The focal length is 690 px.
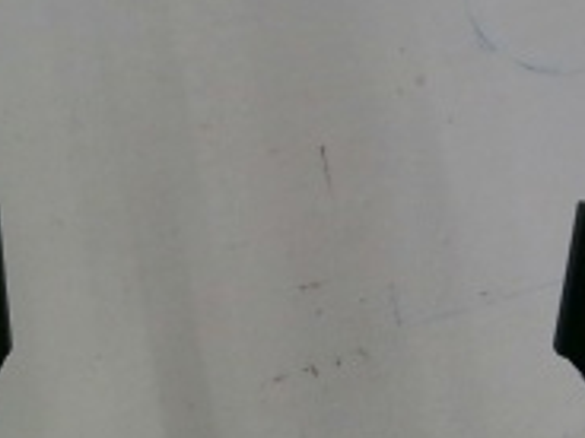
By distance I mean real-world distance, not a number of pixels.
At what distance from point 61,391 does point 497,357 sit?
0.145m

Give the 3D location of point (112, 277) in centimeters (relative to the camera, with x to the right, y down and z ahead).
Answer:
(-5.6, 1.8, 21.1)

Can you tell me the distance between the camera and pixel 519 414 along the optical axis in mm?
246

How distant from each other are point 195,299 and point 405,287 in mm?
70

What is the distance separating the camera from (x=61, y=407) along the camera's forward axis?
207 mm

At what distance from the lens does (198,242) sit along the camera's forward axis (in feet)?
0.717

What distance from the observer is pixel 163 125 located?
216 mm

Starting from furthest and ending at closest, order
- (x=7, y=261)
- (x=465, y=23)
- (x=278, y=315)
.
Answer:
(x=465, y=23) → (x=278, y=315) → (x=7, y=261)

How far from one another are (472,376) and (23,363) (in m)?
0.147

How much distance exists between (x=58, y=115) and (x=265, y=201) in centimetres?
7.1

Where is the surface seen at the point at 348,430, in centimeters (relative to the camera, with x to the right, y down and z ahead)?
(1.7, 6.9, 23.0)

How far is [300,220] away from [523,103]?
9.1cm

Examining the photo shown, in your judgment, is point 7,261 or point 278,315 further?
point 278,315

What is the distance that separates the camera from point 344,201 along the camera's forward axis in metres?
0.232

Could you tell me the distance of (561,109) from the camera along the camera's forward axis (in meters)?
0.254

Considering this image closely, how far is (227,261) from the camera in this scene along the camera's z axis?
0.725ft

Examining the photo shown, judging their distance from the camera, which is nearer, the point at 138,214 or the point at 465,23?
the point at 138,214

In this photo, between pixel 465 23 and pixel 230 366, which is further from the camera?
pixel 465 23

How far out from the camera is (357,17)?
23.5 centimetres

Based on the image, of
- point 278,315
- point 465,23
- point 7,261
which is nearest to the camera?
point 7,261

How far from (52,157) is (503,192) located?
0.152 meters

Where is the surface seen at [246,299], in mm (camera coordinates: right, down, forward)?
(-15, 26, 222)

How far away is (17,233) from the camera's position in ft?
0.670
